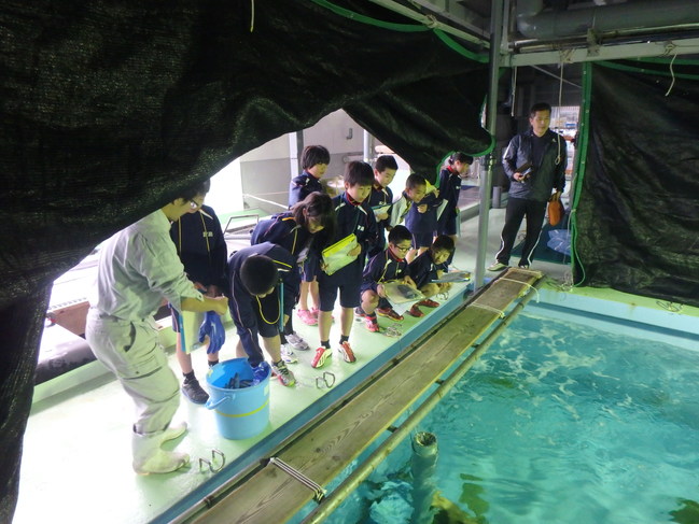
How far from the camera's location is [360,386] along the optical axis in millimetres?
2264

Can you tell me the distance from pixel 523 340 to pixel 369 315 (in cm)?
162

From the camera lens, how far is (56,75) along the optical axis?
40.4 inches

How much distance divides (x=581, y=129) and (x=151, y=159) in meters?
4.16

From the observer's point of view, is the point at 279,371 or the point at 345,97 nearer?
the point at 345,97

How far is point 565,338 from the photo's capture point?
4238 mm

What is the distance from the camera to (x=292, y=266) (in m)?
2.67

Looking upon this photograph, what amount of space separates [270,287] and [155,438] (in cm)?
92

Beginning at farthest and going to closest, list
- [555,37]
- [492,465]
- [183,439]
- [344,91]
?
1. [555,37]
2. [492,465]
3. [183,439]
4. [344,91]

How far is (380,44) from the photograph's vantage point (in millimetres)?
2295

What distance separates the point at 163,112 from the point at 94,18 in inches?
10.3

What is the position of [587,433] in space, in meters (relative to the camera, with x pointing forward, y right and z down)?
(3.14, 1.72, 1.24)

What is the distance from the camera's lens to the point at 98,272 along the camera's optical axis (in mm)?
1904

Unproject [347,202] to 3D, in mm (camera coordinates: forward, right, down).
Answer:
(3217, -16, -438)

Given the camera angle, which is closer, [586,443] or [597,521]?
[597,521]

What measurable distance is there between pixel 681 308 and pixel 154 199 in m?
4.72

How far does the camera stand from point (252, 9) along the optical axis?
1506 mm

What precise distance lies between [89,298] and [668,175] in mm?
4745

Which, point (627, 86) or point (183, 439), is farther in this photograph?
point (627, 86)

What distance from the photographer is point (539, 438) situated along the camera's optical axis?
3098 millimetres

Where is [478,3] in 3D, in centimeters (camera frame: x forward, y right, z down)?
(479, 142, -284)

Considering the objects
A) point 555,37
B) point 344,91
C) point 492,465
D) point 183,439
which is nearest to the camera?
point 344,91

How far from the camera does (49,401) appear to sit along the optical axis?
2740 mm
